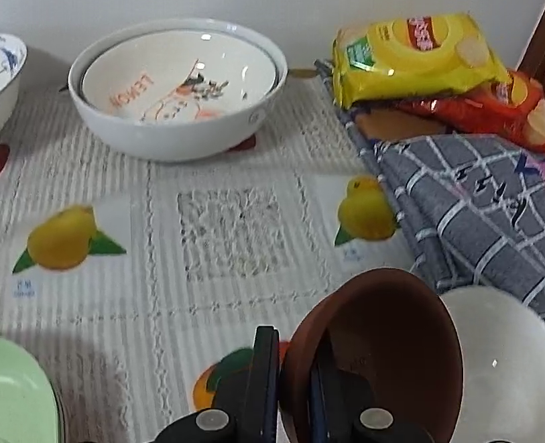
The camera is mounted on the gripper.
Q: depth check: point column 241, row 10 vs point column 101, row 295, which is farther
A: point column 241, row 10
Q: In terms of distance to the camera, which is greater: point column 96, row 183 or point column 476, row 378?
A: point column 96, row 183
Q: How far is point column 293, row 111 beyond point column 424, row 315 as seen from the camera? (in metres) Leave out the unit.
A: 0.297
Q: how far apart point column 96, row 183 and point column 101, row 295
(in metres) Leave out the unit.
A: 0.108
Q: Compute the depth of point column 3, row 383 in camera coordinates. (in metres) Leave out the unit.
A: 0.198
Q: Work out how far point column 241, row 10 is from point column 424, row 315. (in metres) Leave out the unit.
A: 0.407
